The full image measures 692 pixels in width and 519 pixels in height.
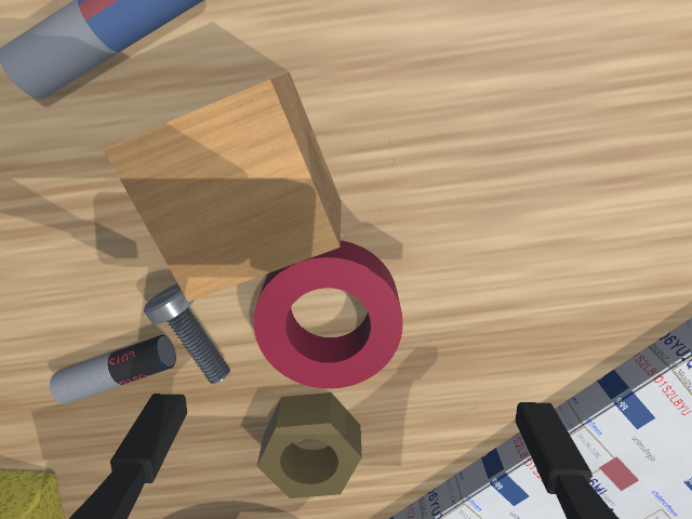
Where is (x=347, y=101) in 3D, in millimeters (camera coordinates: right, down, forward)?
(1, -56, 181)

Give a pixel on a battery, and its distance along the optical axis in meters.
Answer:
[112,370], 0.206 meters

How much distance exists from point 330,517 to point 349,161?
0.177m

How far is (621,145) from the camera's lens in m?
0.186

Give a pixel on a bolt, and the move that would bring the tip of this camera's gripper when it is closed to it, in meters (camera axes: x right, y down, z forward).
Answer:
(188, 331), offset (-0.063, -0.013, 0.058)

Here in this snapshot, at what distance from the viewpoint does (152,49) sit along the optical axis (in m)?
0.174

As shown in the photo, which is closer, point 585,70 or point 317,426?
point 585,70

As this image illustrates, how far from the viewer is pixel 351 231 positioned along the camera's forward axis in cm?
19.9

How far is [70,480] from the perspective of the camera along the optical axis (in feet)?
0.806

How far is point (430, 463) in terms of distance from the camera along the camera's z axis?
0.242 m

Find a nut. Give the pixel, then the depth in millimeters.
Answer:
(310, 464), 231 millimeters

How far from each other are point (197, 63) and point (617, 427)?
0.217m

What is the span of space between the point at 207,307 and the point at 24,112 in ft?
0.314

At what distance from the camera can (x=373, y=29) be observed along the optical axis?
0.564 feet

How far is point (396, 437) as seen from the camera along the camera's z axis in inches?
9.30

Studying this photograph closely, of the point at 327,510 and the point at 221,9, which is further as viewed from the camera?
the point at 327,510

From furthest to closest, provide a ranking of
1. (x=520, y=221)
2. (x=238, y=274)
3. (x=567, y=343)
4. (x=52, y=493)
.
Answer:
1. (x=52, y=493)
2. (x=567, y=343)
3. (x=520, y=221)
4. (x=238, y=274)

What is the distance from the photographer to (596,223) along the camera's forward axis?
0.198m

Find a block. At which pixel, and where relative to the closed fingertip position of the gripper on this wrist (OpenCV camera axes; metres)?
(233, 188), offset (-0.032, -0.061, -0.001)

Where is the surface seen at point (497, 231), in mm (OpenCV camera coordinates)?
(59, -11, 199)

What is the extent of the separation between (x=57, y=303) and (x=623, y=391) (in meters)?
0.234
